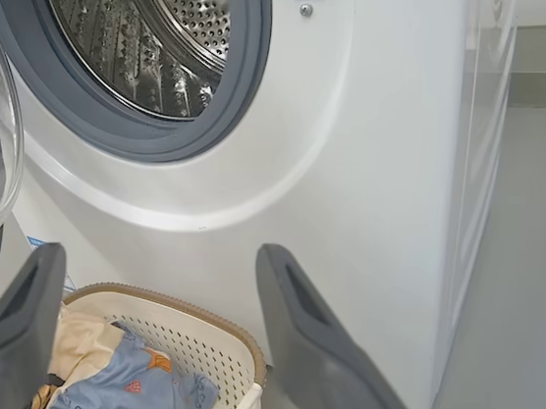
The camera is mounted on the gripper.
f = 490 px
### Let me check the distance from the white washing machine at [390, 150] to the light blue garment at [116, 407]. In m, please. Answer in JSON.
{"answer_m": 0.342}

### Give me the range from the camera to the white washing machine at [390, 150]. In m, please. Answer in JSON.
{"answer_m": 0.349}

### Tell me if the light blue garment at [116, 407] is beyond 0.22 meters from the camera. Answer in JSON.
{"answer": true}

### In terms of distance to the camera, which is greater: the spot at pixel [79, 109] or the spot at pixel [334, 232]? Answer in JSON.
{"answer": "spot at pixel [79, 109]"}

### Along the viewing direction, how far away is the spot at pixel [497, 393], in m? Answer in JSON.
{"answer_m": 0.567}

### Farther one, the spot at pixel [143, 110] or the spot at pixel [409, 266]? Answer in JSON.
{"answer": "spot at pixel [143, 110]"}

